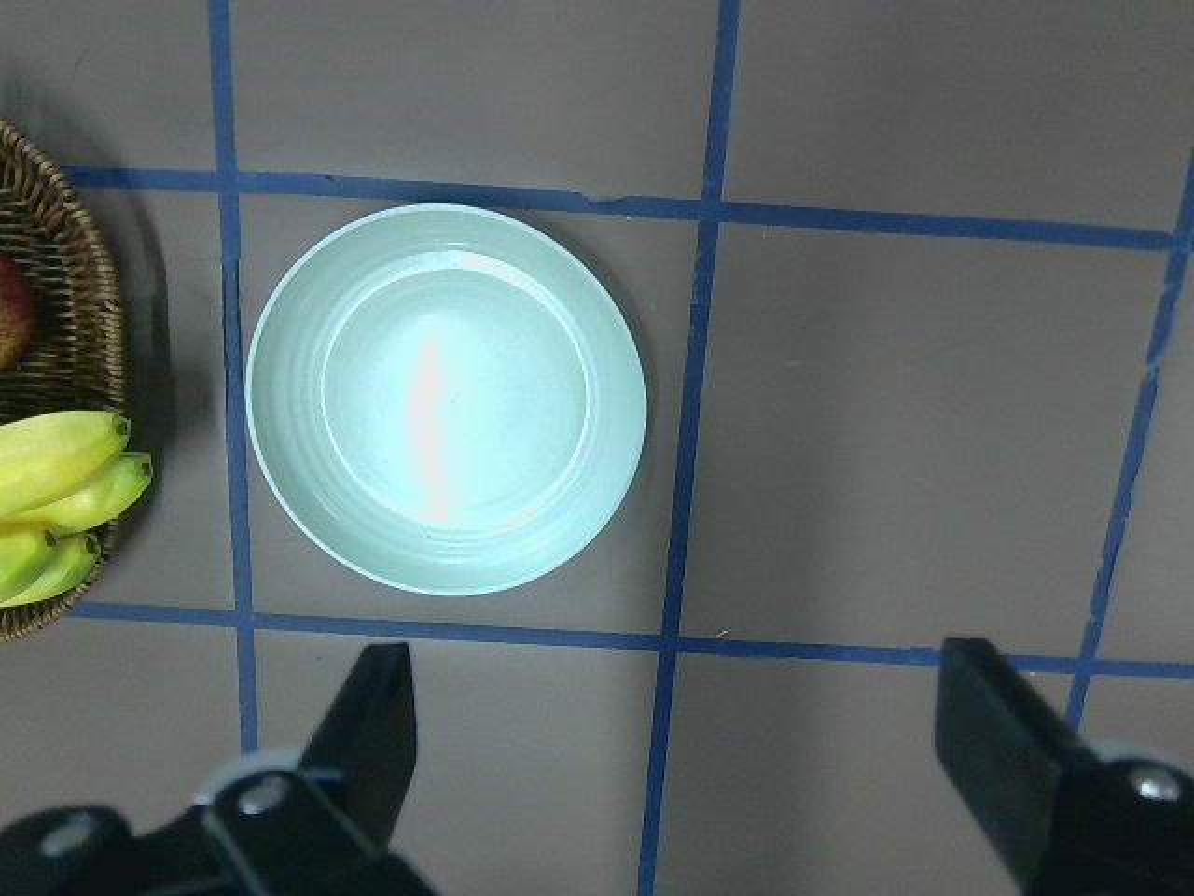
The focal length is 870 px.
Q: teleop here, will the plate at (444, 396) fit between the pads at 40 centimeters open?
A: Yes
